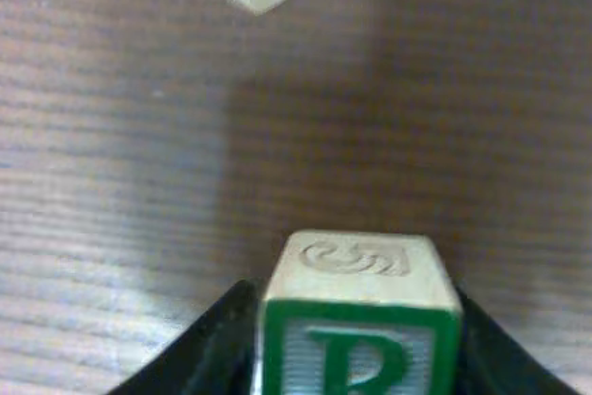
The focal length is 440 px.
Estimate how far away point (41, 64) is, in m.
0.093
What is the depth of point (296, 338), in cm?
6.6
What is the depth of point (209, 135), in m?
0.094
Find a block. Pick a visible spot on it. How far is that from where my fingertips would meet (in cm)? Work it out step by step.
Where the fingertips would meet: at (336, 308), depth ≈ 9.5 cm
Block: at (359, 315), depth ≈ 6.6 cm
Ahead = object depth − fingertip depth = 6.6 − 9.5 = -2.9 cm
Right of the fingertips ≈ 0.4 cm
Down from the fingertips ≈ -0.9 cm
Straight-line distance = √(ahead² + right² + down²) = √((-2.9)² + 0.4² + (-0.9)²) = 3.1 cm
